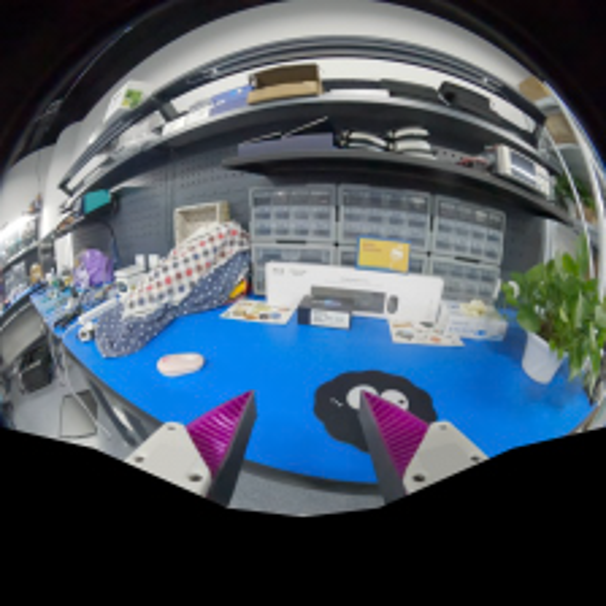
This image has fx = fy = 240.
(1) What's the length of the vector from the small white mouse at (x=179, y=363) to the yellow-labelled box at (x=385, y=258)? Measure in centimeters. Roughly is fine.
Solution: Around 57 centimeters.
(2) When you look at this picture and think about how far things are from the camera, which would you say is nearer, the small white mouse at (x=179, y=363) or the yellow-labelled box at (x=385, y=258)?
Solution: The small white mouse is the nearer one.
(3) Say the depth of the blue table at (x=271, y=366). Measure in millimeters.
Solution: About 471 millimeters.
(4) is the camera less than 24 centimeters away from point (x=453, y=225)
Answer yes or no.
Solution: no
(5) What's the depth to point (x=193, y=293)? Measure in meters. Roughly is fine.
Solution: Around 0.69 meters.
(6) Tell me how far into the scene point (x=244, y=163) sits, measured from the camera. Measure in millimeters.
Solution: Maybe 566 millimeters.
